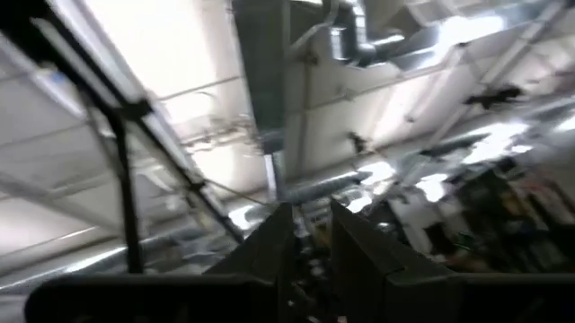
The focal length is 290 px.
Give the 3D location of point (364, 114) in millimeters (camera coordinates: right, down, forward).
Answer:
(1096, -681, 4043)

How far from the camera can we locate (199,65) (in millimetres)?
2470

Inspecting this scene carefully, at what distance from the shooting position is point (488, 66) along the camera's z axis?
3753mm

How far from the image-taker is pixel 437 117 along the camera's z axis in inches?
182.60

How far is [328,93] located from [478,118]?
301.0 cm

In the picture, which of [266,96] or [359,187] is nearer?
[266,96]

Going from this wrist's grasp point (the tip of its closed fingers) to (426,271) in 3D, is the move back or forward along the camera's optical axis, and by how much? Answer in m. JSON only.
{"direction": "back", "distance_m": 0.050}

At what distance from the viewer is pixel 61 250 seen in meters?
4.392

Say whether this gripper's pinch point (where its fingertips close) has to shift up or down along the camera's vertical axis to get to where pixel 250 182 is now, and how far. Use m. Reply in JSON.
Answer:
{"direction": "down", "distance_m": 0.285}

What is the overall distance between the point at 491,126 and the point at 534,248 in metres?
2.003

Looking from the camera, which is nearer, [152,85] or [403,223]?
[152,85]

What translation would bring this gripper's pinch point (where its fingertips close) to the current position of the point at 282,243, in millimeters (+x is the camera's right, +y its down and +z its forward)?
(-11, 2, -34)

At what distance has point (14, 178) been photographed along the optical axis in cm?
291.0

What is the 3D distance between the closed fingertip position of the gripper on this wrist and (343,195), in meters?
5.760

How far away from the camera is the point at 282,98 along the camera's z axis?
2.953 m

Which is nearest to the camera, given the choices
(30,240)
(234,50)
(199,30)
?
(199,30)

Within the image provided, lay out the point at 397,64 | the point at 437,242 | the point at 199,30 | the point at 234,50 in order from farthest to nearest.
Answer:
the point at 437,242, the point at 397,64, the point at 234,50, the point at 199,30

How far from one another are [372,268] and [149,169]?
3784 millimetres

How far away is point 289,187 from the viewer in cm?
523.9

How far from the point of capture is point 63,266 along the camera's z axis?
4424 mm

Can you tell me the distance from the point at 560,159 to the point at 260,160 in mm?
4897

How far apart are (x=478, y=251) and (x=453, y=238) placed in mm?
437

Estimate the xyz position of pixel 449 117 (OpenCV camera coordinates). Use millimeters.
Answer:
(2658, -736, 4686)

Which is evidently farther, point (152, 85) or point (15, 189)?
point (15, 189)

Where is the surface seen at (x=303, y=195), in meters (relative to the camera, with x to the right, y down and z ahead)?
(0.338, 0.592, 5.475)

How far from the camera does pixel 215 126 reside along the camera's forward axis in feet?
10.705

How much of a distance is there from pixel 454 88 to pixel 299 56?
103.87 inches
